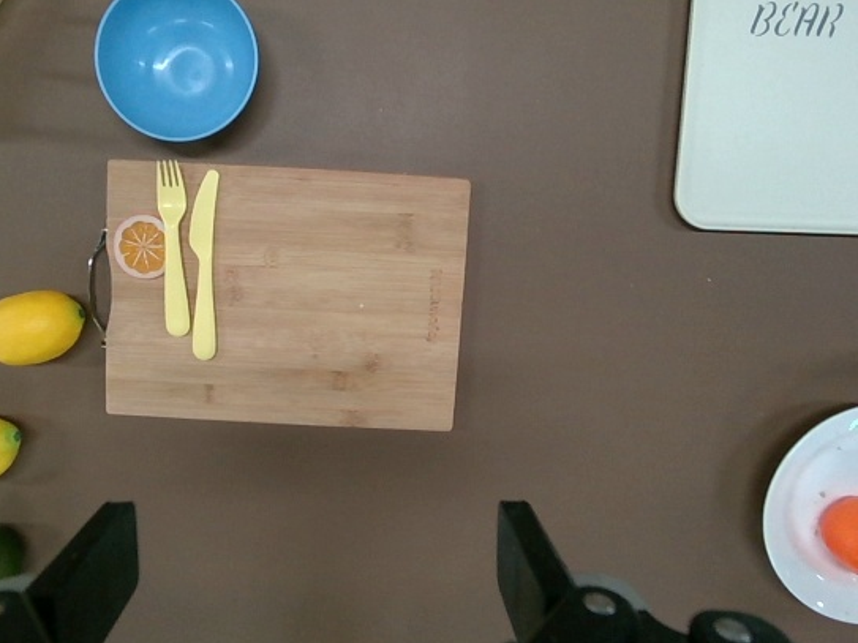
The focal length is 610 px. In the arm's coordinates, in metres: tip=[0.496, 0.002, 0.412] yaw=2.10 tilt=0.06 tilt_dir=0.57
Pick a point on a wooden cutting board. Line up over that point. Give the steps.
Wooden cutting board: pixel (340, 264)
Where the gripper would land: (345, 286)
Gap right in the picture: about -0.005 m
Gap up in the picture: about 0.020 m
Picture right, in the arm's axes = (cos(yaw), sin(yaw)) = (cos(2.10), sin(2.10)) = (-0.505, 0.863)
Picture up, in the arm's axes = (-sin(yaw), cos(yaw)) = (-0.863, -0.505)
Move = gap right * picture right + gap up * picture up = -0.005 * (-0.505, 0.863) + 0.020 * (-0.863, -0.505) = (-0.015, -0.014) m
Target = tip + move = (0.496, 0.002) + (-0.015, -0.014) = (0.481, -0.012) m
Distance to move = sqrt((-0.015)^2 + (-0.014)^2) = 0.021 m
Already lined up (within 0.02 m)? 0.021 >= 0.02, so no
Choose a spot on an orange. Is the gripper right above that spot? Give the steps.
Orange: pixel (139, 240)
Where the gripper would land: (345, 286)
Gap right in the picture: about -0.186 m
Gap up in the picture: about 0.046 m
Picture right, in the arm's axes = (cos(yaw), sin(yaw)) = (cos(2.10), sin(2.10)) = (-0.505, 0.863)
Picture up, in the arm's axes = (-sin(yaw), cos(yaw)) = (-0.863, -0.505)
Move = gap right * picture right + gap up * picture up = -0.186 * (-0.505, 0.863) + 0.046 * (-0.863, -0.505) = (0.054, -0.184) m
Target = tip + move = (0.496, 0.002) + (0.054, -0.184) = (0.550, -0.182) m
Distance to move = sqrt(0.054^2 + (-0.184)^2) = 0.192 m
Lined up (within 0.02 m)? 0.192 >= 0.02, so no
